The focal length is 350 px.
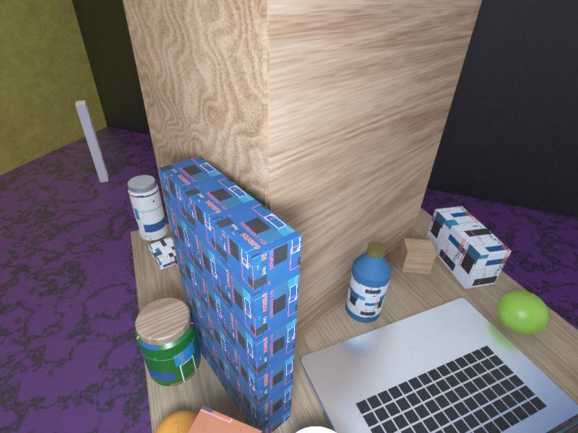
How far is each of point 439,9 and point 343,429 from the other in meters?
0.588

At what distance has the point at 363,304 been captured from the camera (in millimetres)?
629

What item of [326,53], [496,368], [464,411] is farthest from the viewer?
[496,368]

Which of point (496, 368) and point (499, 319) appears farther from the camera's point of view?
point (499, 319)

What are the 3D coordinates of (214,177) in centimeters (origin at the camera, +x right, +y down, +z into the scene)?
(-8.3, -4.3, 39.7)

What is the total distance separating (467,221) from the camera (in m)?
0.768

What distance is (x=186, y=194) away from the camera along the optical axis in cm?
36.7

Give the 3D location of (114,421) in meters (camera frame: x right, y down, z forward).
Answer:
(-0.674, 0.791, 1.363)

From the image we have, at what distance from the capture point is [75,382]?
1481 mm

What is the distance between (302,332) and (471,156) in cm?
250.3

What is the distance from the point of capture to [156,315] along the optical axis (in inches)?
20.06

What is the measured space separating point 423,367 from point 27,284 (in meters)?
2.120

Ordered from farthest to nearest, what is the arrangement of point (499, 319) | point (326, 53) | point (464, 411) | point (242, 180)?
point (499, 319)
point (464, 411)
point (242, 180)
point (326, 53)

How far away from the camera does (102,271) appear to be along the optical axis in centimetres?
201.2

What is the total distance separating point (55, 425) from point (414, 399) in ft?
4.755

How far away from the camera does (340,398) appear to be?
20.73 inches

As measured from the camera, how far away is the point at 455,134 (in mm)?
2584

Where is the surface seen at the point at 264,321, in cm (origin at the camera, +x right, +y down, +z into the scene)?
(-2.4, 10.3, 34.7)

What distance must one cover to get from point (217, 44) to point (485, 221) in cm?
264.4

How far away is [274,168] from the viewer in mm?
374

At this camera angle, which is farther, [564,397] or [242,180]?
[564,397]

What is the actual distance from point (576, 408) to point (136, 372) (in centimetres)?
152.9
